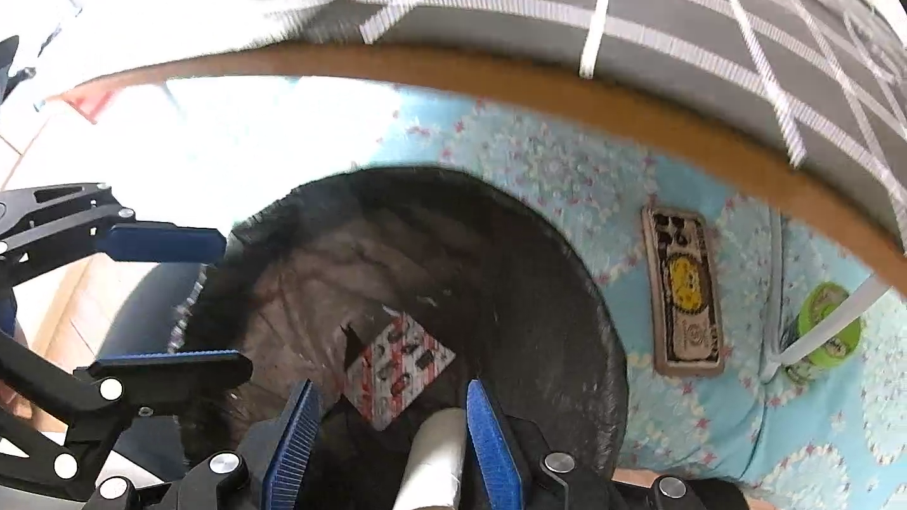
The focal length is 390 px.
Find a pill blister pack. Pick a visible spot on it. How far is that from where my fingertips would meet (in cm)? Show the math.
Where the fingertips would meet: at (402, 403), depth ≈ 12.9 cm
Pill blister pack: at (400, 367), depth ≈ 32.0 cm
Ahead = object depth - fingertip depth = 32.0 - 12.9 = 19.1 cm
Right of the fingertips ≈ 0.0 cm
Down from the fingertips ≈ 2.3 cm
Straight-line distance = √(ahead² + right² + down²) = √(19.1² + 0.0² + 2.3²) = 19.2 cm
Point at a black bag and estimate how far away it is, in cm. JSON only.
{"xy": [559, 288], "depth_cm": 16.3}
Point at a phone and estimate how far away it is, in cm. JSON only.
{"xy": [683, 300], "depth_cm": 28.0}
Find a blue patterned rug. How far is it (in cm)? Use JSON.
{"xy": [527, 161], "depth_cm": 35.2}
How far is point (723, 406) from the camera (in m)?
0.25
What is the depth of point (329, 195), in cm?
21.3
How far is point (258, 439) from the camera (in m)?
0.09
